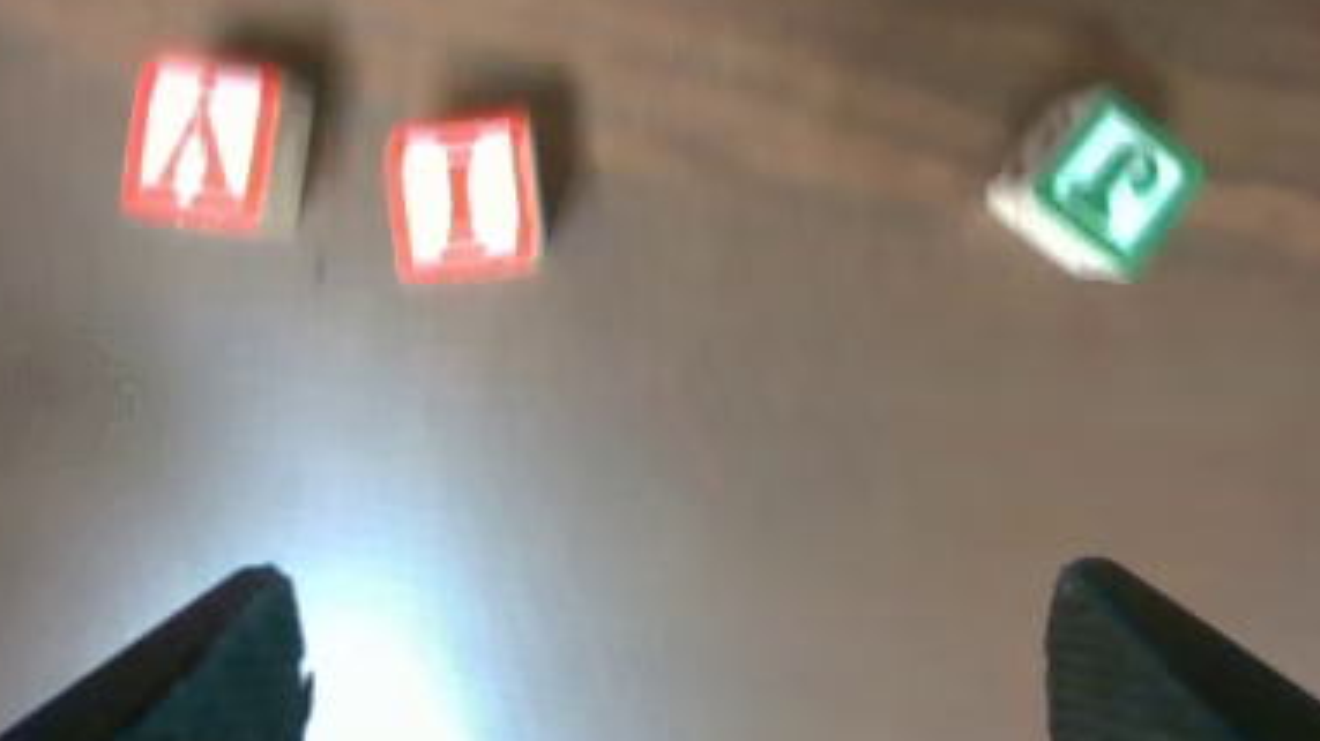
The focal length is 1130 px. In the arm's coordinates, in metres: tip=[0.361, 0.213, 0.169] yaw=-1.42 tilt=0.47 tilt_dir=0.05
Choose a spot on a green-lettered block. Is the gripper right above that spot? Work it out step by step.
Green-lettered block: pixel (1096, 185)
Going straight down, the gripper lands at: (621, 407)
Error right in the image ≈ 0.104 m
Error up in the image ≈ 0.053 m
Image right, in the arm's axes = (cos(yaw), sin(yaw)) = (cos(-1.42), sin(-1.42)) = (0.150, -0.989)
Image up, in the arm's axes = (-sin(yaw), cos(yaw)) = (0.989, 0.150)
Move = error right * image right + error up * image up = 0.104 * (0.150, -0.989) + 0.053 * (0.989, 0.150) = (0.068, -0.095) m
Goal = tip + move = (0.361, 0.213) + (0.068, -0.095) = (0.429, 0.118) m
Length of the move = sqrt(0.068^2 + (-0.095)^2) = 0.117 m
Lined up (within 0.02 m)? 0.117 >= 0.02, so no
